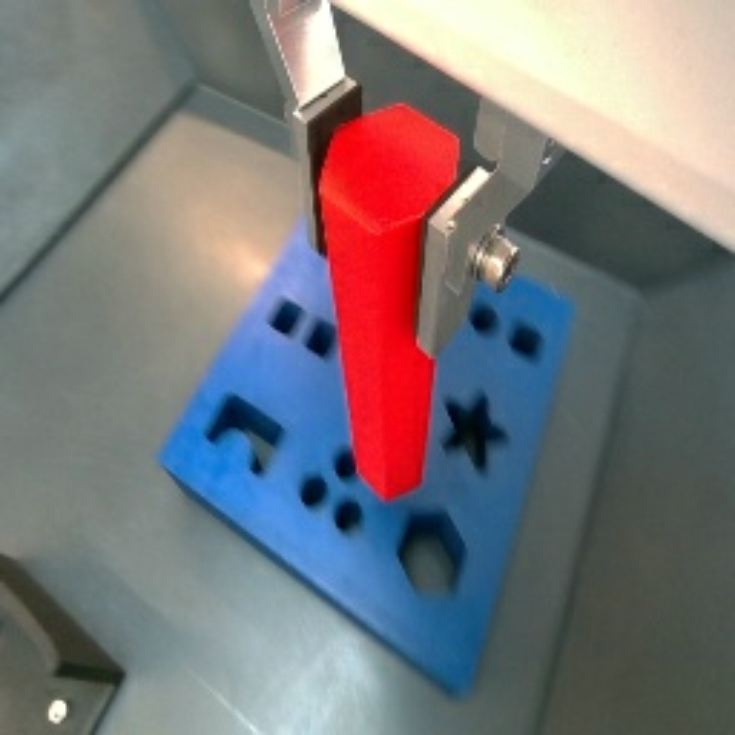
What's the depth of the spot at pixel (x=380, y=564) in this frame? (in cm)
around 27.5 cm
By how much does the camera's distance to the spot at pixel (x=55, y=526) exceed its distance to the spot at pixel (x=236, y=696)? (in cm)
around 4.9 cm
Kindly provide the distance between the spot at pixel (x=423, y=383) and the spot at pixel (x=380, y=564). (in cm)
around 13.8 cm
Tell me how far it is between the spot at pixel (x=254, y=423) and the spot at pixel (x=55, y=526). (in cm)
around 16.5 cm
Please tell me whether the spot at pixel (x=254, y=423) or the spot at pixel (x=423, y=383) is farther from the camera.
the spot at pixel (x=254, y=423)
